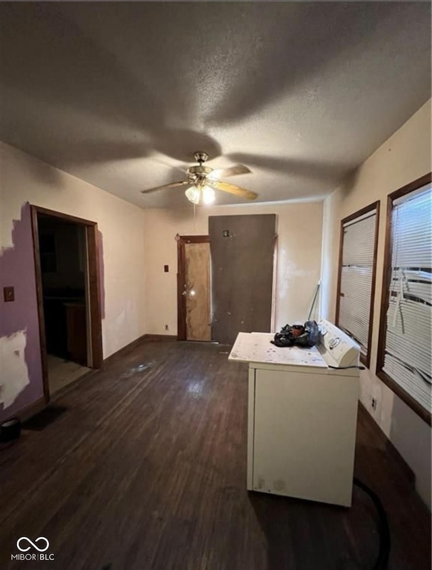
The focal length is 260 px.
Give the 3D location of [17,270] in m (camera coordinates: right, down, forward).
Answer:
(-1.75, -0.13, 2.30)

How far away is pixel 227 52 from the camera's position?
1222 mm

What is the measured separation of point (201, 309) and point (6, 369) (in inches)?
115

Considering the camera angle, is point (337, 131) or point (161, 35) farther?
point (337, 131)

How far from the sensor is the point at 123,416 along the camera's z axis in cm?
247

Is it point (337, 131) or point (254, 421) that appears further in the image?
point (337, 131)

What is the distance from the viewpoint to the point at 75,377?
3.25 metres

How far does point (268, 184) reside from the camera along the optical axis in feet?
10.6

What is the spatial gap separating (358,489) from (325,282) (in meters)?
2.77

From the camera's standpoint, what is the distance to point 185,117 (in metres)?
1.74

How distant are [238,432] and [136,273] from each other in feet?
10.3

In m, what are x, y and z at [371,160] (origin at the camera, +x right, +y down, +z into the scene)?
(1.40, -1.11, 2.34)

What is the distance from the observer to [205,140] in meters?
2.06

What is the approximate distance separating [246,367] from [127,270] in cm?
238

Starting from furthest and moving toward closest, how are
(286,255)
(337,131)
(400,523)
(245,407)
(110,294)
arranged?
(286,255) → (110,294) → (245,407) → (337,131) → (400,523)

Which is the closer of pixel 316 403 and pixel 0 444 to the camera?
pixel 316 403

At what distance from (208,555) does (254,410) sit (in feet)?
2.28

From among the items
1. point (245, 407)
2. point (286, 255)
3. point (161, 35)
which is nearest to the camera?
point (161, 35)

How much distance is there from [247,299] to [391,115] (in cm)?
315

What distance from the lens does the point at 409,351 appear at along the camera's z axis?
5.71 feet

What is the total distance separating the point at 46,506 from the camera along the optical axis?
1541mm

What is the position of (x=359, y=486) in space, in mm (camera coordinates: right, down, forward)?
(920, 1294, 1672)

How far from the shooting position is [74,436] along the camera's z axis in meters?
2.18
